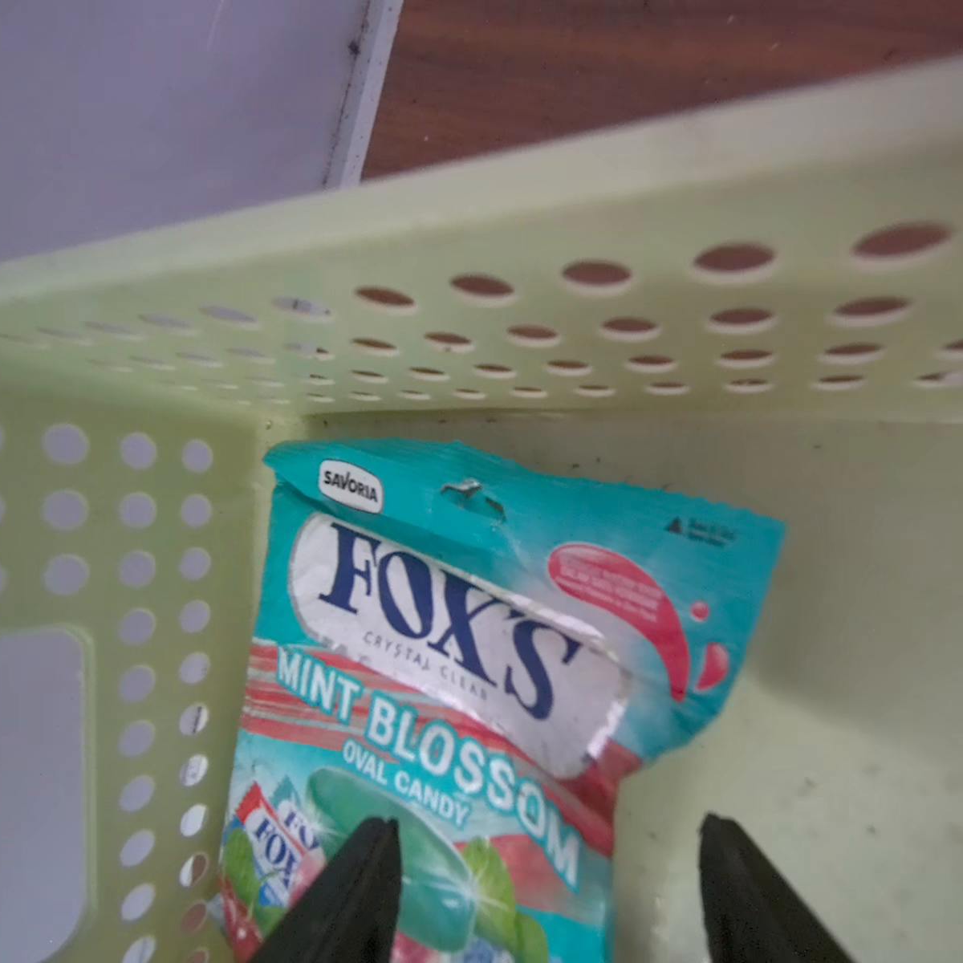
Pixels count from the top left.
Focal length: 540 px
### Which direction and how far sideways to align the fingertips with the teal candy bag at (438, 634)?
About 0.9 in to the left.

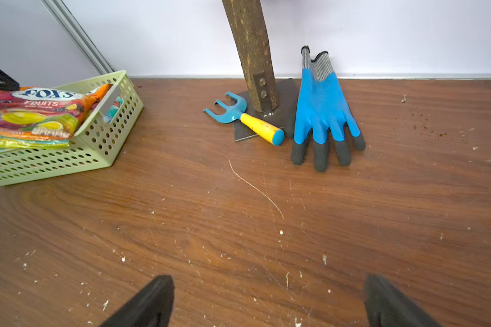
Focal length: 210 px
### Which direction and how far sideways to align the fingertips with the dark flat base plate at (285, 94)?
About 2.0 in to the right.

